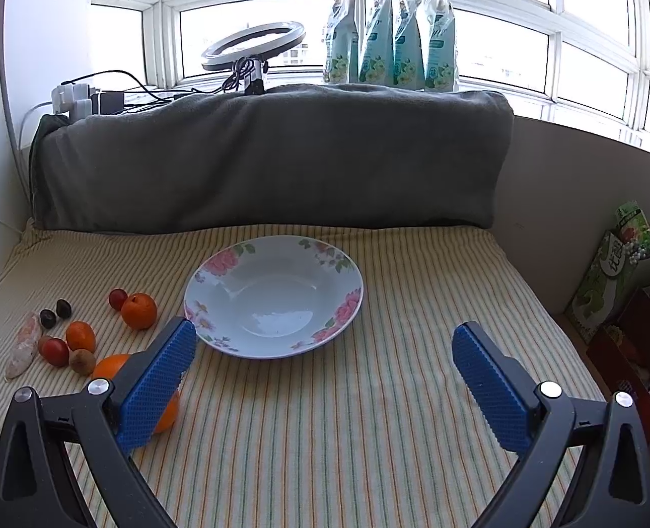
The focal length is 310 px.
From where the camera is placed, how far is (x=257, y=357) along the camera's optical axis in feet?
0.76

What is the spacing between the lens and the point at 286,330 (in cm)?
29.3

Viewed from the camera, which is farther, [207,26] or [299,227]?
[207,26]

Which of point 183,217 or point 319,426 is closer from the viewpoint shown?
point 319,426

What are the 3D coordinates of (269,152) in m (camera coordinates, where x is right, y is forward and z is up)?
(-0.070, 0.367, 0.139)

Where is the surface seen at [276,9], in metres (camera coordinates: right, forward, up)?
(-0.176, 0.820, 0.903)

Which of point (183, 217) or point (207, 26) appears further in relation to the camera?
point (207, 26)

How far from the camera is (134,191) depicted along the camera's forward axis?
380 millimetres

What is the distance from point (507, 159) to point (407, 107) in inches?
7.06

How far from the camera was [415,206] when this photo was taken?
1.329ft

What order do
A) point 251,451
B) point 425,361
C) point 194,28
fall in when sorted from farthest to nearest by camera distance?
point 194,28, point 425,361, point 251,451

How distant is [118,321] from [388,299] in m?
0.30

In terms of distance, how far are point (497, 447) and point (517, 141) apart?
39.5 centimetres

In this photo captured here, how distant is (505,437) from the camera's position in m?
0.07

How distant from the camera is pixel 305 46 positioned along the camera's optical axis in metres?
0.93

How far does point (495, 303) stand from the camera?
30.9cm

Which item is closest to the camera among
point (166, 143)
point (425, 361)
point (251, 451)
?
point (251, 451)

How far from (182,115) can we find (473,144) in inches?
14.86

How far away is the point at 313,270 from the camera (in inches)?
13.67

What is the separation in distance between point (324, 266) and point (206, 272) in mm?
132

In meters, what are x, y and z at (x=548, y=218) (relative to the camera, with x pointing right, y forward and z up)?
(0.397, 0.441, 0.070)

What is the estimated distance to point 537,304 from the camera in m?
0.30

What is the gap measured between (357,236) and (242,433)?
0.28 meters
